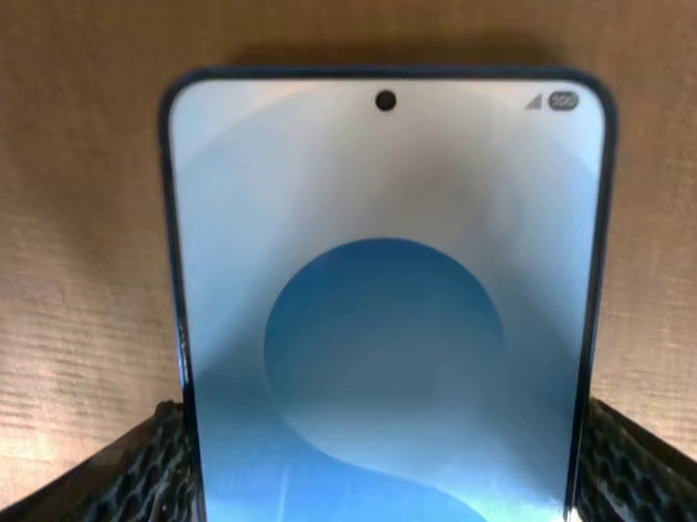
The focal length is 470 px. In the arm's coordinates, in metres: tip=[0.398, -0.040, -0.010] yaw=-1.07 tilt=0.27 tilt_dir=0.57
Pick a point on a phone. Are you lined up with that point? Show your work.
Phone: at (389, 193)
Going straight down, the gripper lands at: (383, 428)
Offset right in the image ≈ 0.001 m
Offset up in the image ≈ 0.047 m
Image right, in the arm's axes = (cos(yaw), sin(yaw)) = (cos(-1.07), sin(-1.07)) = (0.480, -0.877)
Image up, in the arm's axes = (-sin(yaw), cos(yaw)) = (0.877, 0.480)
Move = offset right · image right + offset up · image up = 0.001 · (0.480, -0.877) + 0.047 · (0.877, 0.480) = (0.042, 0.022) m
Goal = tip + move = (0.398, -0.040) + (0.042, 0.022) = (0.440, -0.018) m
Length of the move = √(0.042² + 0.022²) = 0.047 m
Lined up (within 0.02 m)? 0.047 ≥ 0.02, so no
